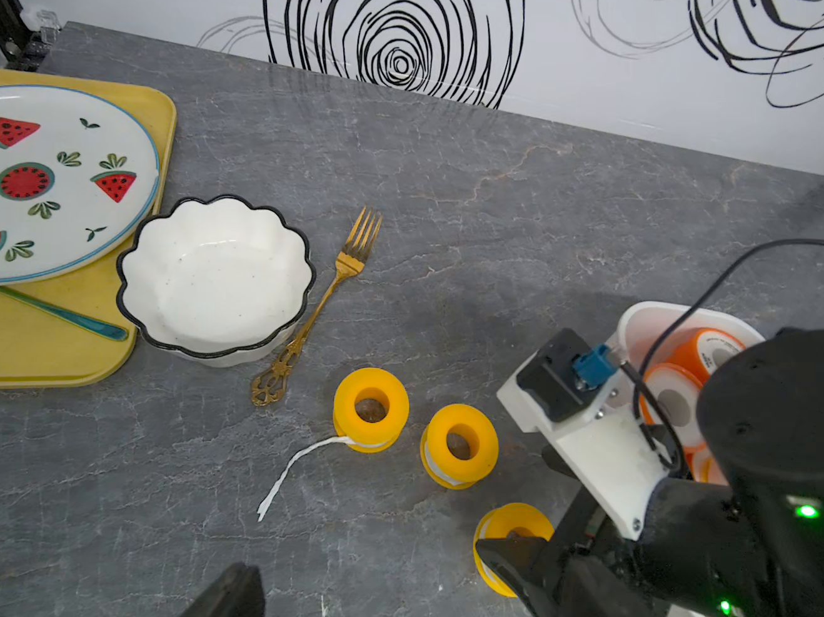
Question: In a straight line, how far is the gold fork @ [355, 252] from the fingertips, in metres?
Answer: Close to 0.345 metres.

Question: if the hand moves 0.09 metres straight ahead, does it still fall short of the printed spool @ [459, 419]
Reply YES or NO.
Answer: YES.

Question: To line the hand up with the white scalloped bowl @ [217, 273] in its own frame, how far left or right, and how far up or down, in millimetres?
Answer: Move 167 millimetres left and 26 millimetres down.

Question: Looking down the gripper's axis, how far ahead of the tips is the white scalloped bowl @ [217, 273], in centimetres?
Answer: 28.4 centimetres forward.

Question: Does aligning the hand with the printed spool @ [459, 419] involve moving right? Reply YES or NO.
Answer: YES.

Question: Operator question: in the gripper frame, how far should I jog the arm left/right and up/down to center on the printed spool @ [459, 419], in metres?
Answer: Move 0.038 metres right and 0.114 metres down.

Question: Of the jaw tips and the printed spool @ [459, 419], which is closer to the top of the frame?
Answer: The printed spool @ [459, 419] is nearer the top of the frame than the jaw tips.

